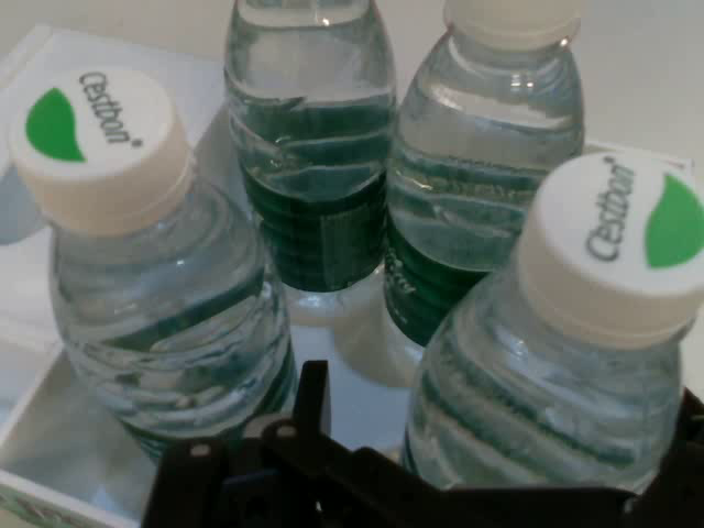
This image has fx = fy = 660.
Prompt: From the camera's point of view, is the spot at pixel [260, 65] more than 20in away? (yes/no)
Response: no

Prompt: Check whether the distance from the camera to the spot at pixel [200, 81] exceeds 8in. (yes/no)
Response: yes

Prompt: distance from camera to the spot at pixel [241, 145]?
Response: Close to 9.4in.

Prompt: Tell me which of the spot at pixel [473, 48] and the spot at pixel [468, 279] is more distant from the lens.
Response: It would be the spot at pixel [468, 279].

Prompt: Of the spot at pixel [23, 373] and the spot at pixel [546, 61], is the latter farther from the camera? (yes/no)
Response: no

